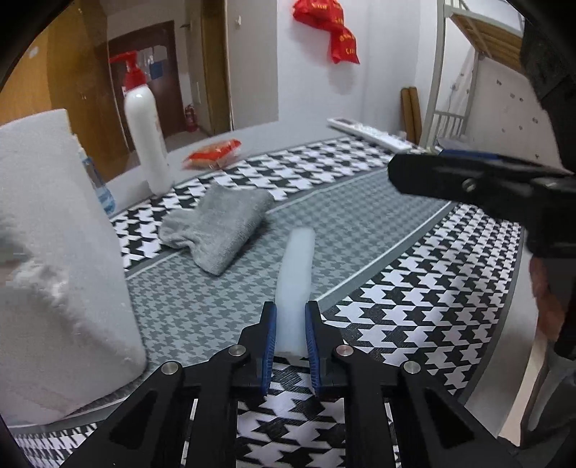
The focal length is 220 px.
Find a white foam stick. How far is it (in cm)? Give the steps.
Location: (295, 275)
Opposite edges: (276, 290), (311, 292)
Apparent span = sqrt((311 - 276)^2 + (292 - 290)^2) = 35 px
Real span ≈ 2.2 cm
Distance from the camera = focal length * real span / apparent span = 220 * 2.2 / 35 = 13.8 cm
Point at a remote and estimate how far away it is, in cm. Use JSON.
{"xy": [396, 145], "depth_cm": 32.7}
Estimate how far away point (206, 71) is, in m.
1.740
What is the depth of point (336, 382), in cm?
6.4
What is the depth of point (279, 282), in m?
0.141
